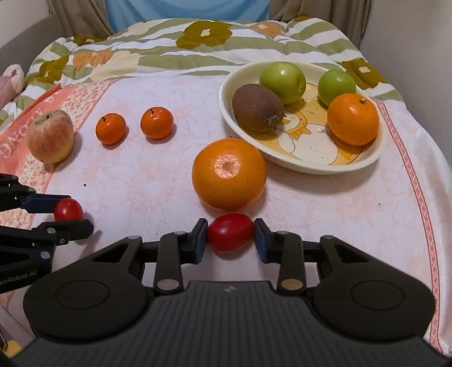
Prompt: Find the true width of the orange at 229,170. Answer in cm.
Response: 5.5 centimetres

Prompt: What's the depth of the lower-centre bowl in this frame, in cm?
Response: 20.7 centimetres

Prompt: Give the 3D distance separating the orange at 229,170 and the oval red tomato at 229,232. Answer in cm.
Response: 4.4 centimetres

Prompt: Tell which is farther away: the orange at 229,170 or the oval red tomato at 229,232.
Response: the orange

